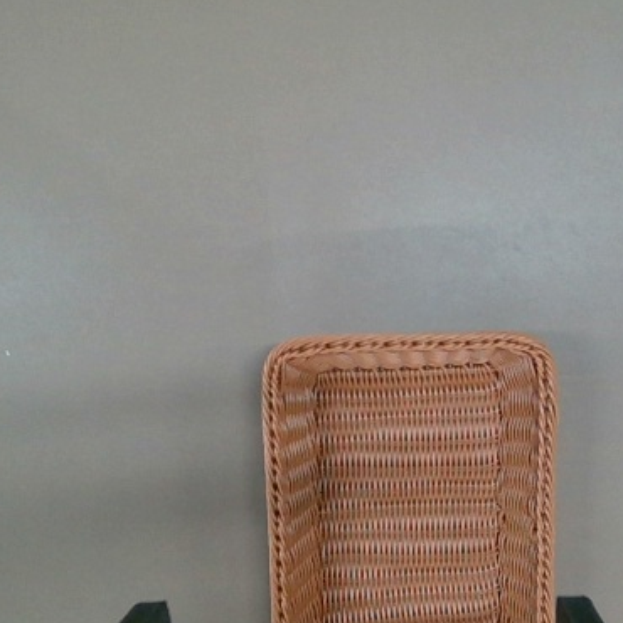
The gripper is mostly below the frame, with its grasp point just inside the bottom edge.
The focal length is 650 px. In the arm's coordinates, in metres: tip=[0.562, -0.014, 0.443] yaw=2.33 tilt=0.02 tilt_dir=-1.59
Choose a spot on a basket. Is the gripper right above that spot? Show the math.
Basket: pixel (410, 441)
Where the gripper would land: (398, 389)
Gap right in the image ≈ 0.010 m
Gap up in the image ≈ -0.049 m
Image right, in the arm's axes = (cos(yaw), sin(yaw)) = (cos(2.33), sin(2.33)) = (-0.688, 0.725)
Image up, in the arm's axes = (-sin(yaw), cos(yaw)) = (-0.725, -0.688)
Move = gap right × image right + gap up × image up = 0.010 × (-0.688, 0.725) + (-0.049) × (-0.725, -0.688) = (0.029, 0.041) m
Target = tip + move = (0.562, -0.014) + (0.029, 0.041) = (0.591, 0.027) m
Distance to move = √(0.029² + 0.041²) = 0.050 m
Lined up (within 0.02 m)? 0.050 ≥ 0.02, so no
